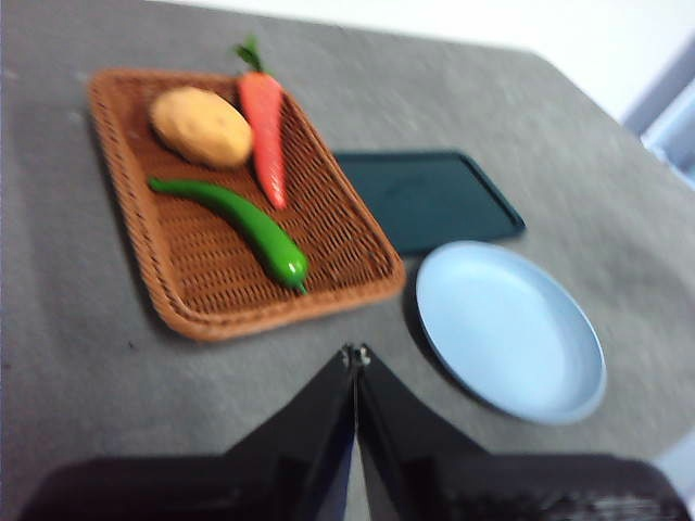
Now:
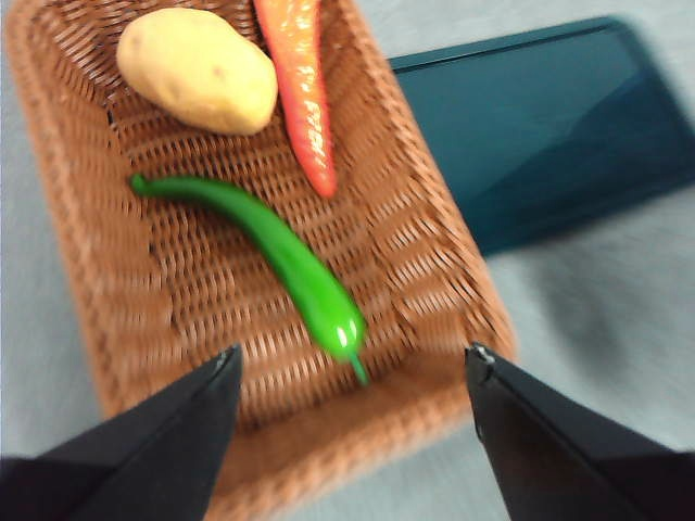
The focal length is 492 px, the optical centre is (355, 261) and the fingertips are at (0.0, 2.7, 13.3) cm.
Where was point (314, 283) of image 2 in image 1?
[275, 238]
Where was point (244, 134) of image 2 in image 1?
[229, 164]
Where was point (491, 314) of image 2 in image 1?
[388, 253]
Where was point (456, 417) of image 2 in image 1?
[367, 294]
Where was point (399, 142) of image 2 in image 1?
[326, 169]
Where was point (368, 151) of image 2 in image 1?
[307, 180]
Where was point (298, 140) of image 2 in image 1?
[262, 171]
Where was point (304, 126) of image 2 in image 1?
[267, 163]
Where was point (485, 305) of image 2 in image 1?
[384, 248]
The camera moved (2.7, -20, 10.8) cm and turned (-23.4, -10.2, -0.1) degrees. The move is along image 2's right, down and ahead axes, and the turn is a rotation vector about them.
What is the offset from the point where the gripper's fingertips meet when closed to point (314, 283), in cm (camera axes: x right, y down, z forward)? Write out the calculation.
Match in image 1: (275, 238)
Lens distortion: small
Corrected for the turn = (275, 238) rotated by (23.4, 10.2, 0.1) degrees = (361, 22)
Parallax in y = 22 - 283 = -261 px
Pixels from centre = 22 - 261 = -239 px
Depth = (focal length × move down - pixels from centre × move ahead) / parallax = (492 × (-20) - (-239) × 10.8) / (-261) = (-9840 - (-2581.2)) / (-261) = -7258.8 / (-261) = 27.8 cm
Right of the camera = (x - centre x) × depth / focal length = (314 - 355) × 27.8 / 492 = -2.3 cm
Down from the camera = (y - centre y) × depth / focal length = (283 - 261) × 27.8 / 492 = 1.2 cm
Offset = (right, down, depth) - fingertips = (-2.3, 1.2, 27.8) - (0.0, 2.7, 13.3) = (-2.3, -1.5, 14.5) cm
Would closing now pinch that exact spot? no
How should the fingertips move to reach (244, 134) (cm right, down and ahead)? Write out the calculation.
Match in image 1: (229, 164)
Lens distortion: small
Corrected for the turn = (229, 164) rotated by (23.4, 10.2, 0.1) degrees = (306, -71)
Parallax in y = -71 - 134 = -205 px
Pixels from centre = -71 - 261 = -332 px
Depth = (focal length × move down - pixels from centre × move ahead) / parallax = (492 × (-20) - (-332) × 10.8) / (-205) = (-9840 - (-3585.6)) / (-205) = -6254.4 / (-205) = 30.5 cm
Right of the camera = (x - centre x) × depth / focal length = (244 - 355) × 30.5 / 492 = -6.9 cm
Down from the camera = (y - centre y) × depth / focal length = (134 - 261) × 30.5 / 492 = -7.9 cm
Offset = (right, down, depth) - fingertips = (-6.9, -7.9, 30.5) - (0.0, 2.7, 13.3) = (-6.9, -10.6, 17.2) cm
Would closing now pinch that exact spot? no
